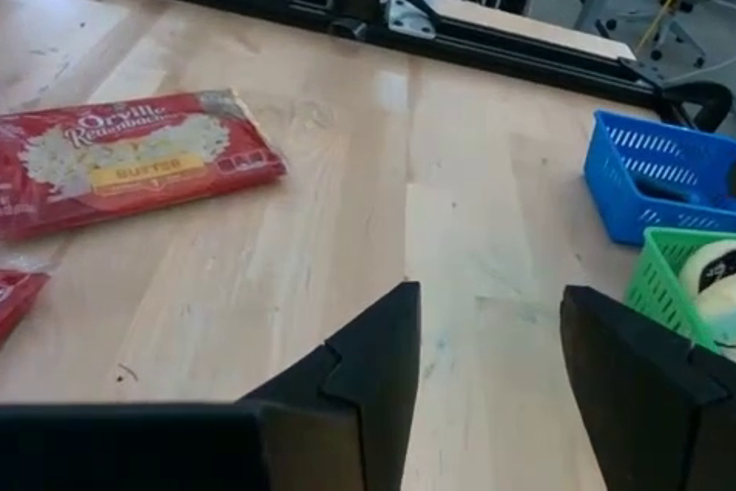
**what's the forward distance to the red popcorn packet @ (79, 165) from the fingertips along the gripper's axis
In mm, please. No need to be exact. Digits only.**
184

**Left or right of the claw is the red popcorn packet @ (79, 165)?**
left

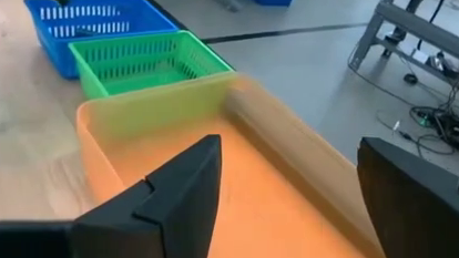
**what's the forward distance to the orange tray @ (294, 236) from the fingertips along the gripper's axis
In mm, please. No need to be exact. Digits only.**
156

**Left or right of the claw is the orange tray @ (294, 236)?**
right

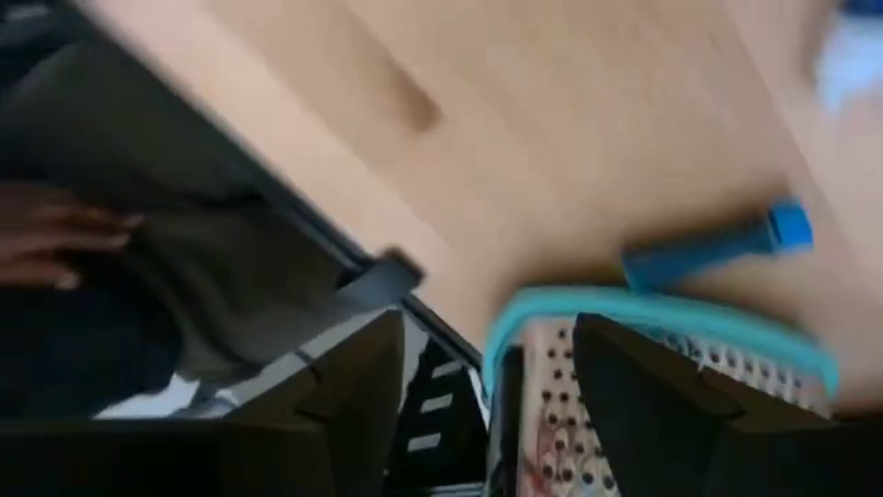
**what's the forward distance to the blue cap @ (789, 221) from the fingertips along the gripper's axis
In mm, please. No need to be exact. Digits only.**
64

**Left or right of the claw is the blue cap @ (789, 221)?**
right

